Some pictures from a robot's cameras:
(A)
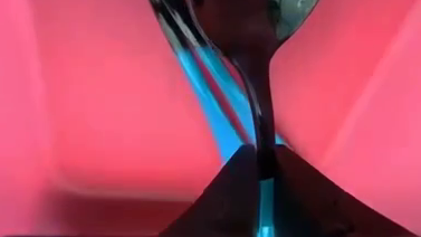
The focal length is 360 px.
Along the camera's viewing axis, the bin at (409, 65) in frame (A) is 115 mm out.
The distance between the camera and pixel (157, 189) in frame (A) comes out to 159 mm.
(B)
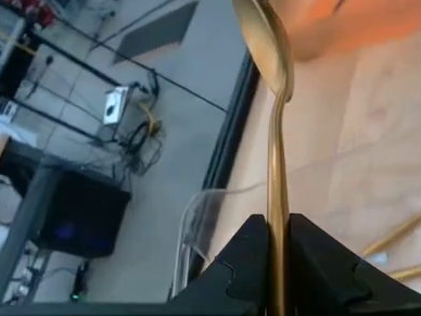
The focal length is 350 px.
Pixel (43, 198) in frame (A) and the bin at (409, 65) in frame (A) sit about 149 mm from each other.
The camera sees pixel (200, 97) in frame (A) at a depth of 117 mm.
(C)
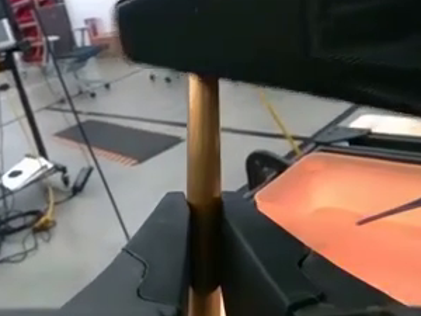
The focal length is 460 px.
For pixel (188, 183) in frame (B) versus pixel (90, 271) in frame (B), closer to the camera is pixel (188, 183) in frame (B).
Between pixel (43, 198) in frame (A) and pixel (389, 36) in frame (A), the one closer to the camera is pixel (389, 36) in frame (A).
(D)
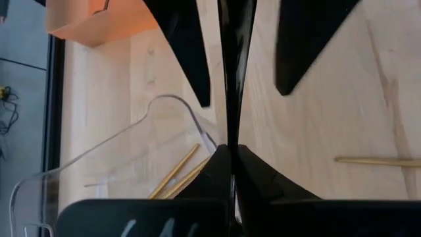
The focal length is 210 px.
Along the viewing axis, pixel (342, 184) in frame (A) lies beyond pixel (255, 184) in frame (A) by 88 mm.
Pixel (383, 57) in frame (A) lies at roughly 112 mm from the camera.
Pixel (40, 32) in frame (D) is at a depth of 1873 mm.
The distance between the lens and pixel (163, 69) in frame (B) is 2975 mm.
